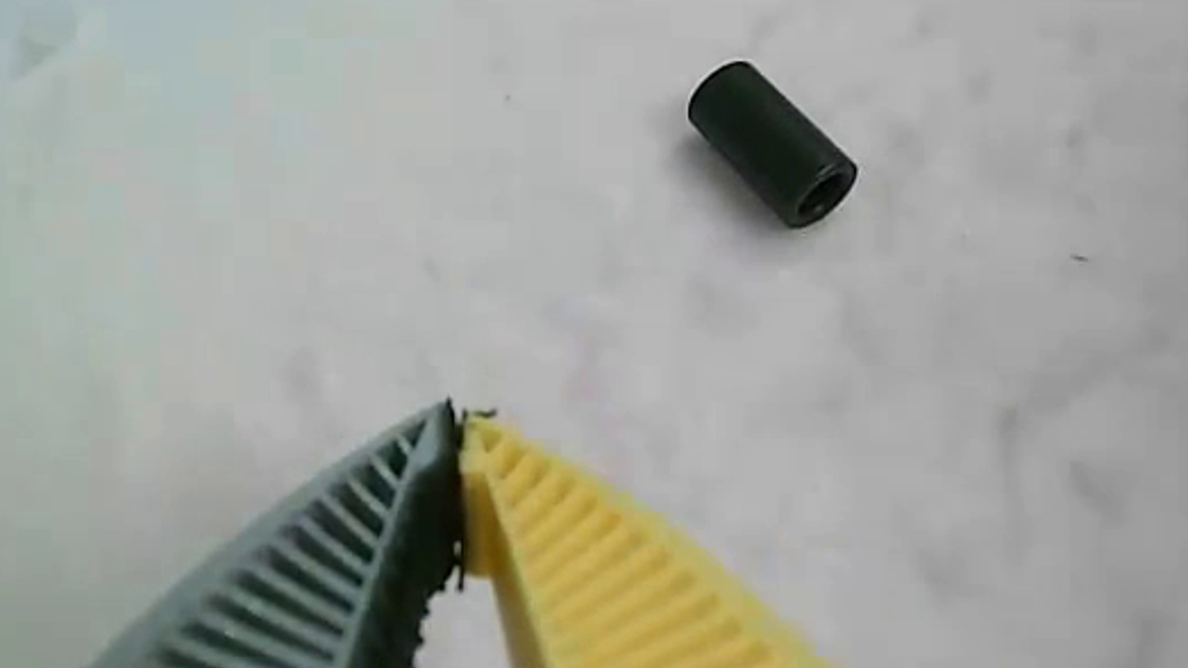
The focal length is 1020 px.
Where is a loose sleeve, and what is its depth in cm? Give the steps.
Pixel: (773, 142)
Edges: (704, 79), (832, 208)
Apparent size = √((832 - 704)² + (208 - 79)²) = 182 px
True size ≈ 3.7 cm
Depth = focal length · true size / apparent size = 1020 · 3.7 / 182 = 20.7 cm
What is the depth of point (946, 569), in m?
0.169
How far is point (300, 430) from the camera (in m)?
0.200
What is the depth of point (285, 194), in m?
0.233
